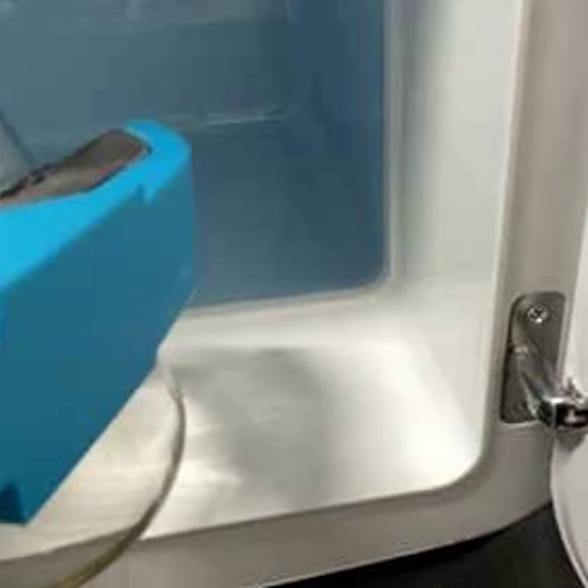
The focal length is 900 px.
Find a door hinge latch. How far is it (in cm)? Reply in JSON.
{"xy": [541, 395], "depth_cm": 18.9}
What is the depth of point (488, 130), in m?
0.176
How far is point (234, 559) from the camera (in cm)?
21.2
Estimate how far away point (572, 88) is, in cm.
16.0
